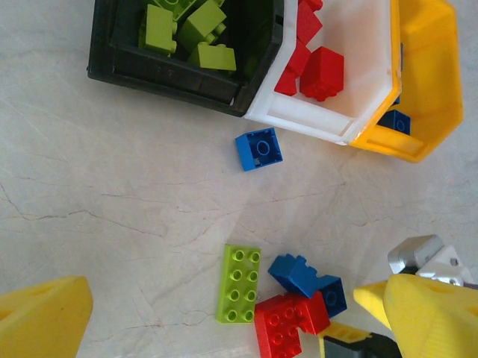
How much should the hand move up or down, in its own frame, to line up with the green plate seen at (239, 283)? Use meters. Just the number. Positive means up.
-0.11

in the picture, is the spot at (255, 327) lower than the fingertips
yes

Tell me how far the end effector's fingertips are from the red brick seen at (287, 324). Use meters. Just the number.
0.19

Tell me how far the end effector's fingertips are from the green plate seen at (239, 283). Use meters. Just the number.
0.16

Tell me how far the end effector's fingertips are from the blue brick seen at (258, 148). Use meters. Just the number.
0.18

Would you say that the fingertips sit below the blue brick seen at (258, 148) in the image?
yes

